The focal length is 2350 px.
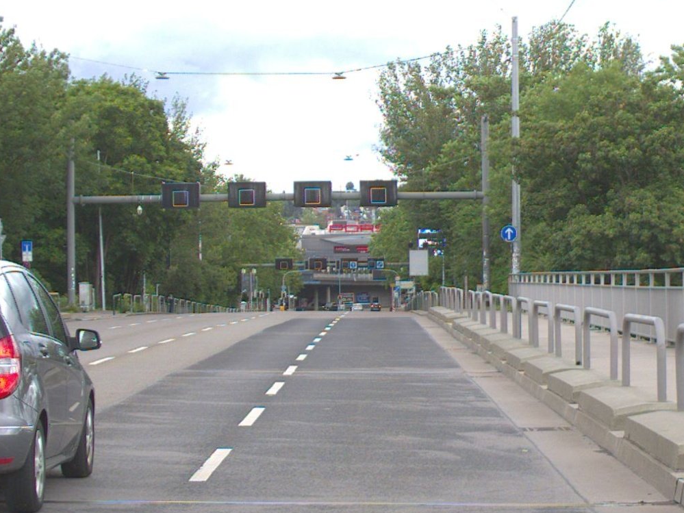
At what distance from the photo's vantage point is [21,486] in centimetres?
1345

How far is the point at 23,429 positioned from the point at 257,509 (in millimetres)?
1889

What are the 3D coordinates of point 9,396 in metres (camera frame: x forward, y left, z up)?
(13.35, 1.89, -0.79)

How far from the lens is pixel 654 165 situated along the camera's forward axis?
7970 centimetres

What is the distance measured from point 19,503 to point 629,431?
7.55 m

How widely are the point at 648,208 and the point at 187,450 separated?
58464mm

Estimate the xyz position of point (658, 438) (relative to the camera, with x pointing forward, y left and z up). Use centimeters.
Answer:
(1784, -242, -138)

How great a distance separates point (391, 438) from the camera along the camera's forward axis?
2093 cm

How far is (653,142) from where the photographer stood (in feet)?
255

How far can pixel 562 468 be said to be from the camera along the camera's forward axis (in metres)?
18.0

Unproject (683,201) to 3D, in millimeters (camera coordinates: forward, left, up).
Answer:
(77546, -11328, 1800)

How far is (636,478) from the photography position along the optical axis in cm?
1709

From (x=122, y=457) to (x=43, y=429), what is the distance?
202 inches

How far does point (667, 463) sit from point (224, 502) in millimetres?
3526

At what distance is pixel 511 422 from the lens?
23.5 meters

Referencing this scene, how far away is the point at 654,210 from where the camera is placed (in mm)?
77424

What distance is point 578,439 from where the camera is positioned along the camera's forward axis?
2098 cm
